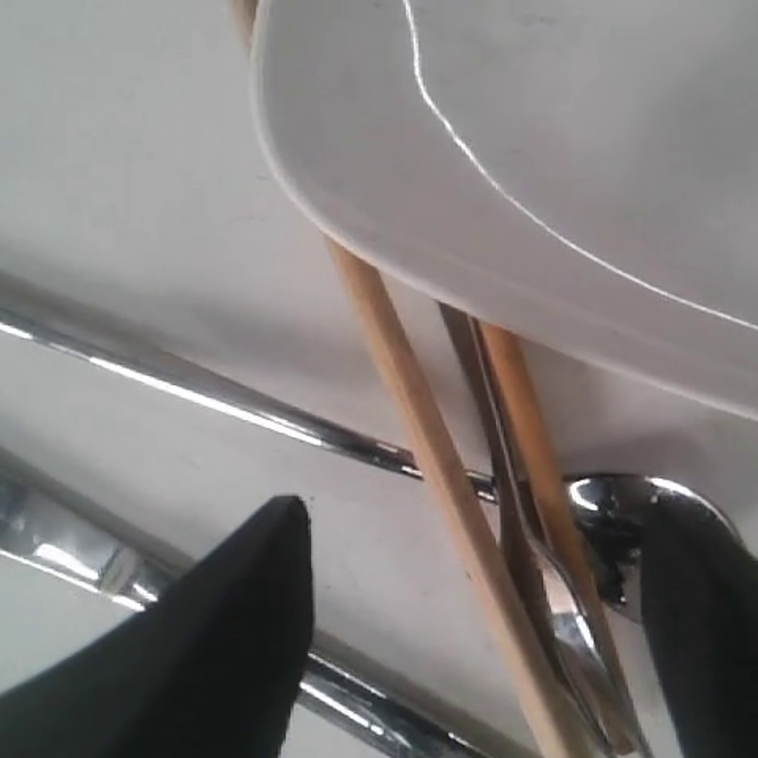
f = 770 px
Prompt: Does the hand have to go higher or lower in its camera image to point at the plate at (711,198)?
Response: Up.

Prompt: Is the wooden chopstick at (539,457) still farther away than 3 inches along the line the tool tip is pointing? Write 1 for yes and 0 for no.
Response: 0

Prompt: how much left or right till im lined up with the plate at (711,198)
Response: 2.1 inches right.

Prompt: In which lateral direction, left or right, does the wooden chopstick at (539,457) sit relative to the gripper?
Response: Right.

